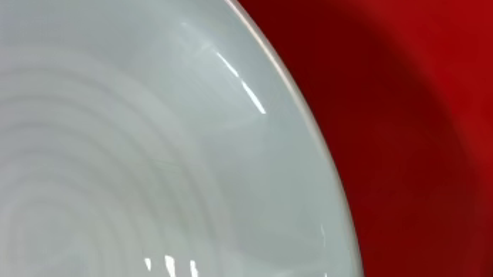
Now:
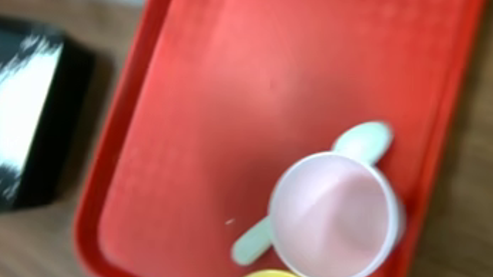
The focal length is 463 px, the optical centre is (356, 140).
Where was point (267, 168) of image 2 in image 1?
out of view
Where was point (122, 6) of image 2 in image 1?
out of view
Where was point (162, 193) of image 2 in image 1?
out of view
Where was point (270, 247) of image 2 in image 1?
out of view
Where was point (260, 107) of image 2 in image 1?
out of view
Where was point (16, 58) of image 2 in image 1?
out of view
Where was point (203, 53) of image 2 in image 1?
out of view
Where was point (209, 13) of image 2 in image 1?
out of view
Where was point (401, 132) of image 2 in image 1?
out of view
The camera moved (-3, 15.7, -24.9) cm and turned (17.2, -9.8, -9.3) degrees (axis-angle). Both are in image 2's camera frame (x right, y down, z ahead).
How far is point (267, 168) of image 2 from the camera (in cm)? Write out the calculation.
In image 1: out of view, so can't triangulate
Depth ≈ 37.7 cm
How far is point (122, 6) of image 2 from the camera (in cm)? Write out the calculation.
In image 1: out of view, so can't triangulate
Depth ≈ 45.7 cm
